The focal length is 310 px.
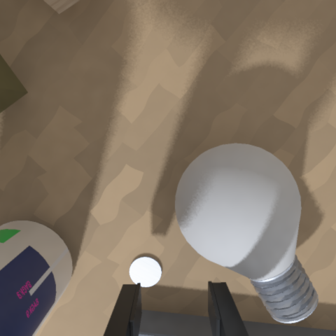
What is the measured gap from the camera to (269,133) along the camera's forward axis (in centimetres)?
16.6

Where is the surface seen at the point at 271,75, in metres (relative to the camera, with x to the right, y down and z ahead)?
(0.054, -0.049, 0.161)

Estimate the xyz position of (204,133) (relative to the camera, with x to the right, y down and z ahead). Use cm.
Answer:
(2.0, -1.9, 16.7)

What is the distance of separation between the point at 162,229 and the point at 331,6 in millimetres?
148

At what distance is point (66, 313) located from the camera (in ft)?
0.615

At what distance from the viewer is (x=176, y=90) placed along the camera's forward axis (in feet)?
0.538

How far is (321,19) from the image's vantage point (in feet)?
0.511

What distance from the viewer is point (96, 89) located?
0.165 metres

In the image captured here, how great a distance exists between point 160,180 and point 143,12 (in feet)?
0.290

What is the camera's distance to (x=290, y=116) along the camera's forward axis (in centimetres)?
16.4

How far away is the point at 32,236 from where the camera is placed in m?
0.158

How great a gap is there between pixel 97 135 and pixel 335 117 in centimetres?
12.9

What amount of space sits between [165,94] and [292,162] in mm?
79

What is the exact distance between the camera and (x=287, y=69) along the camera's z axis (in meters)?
0.160
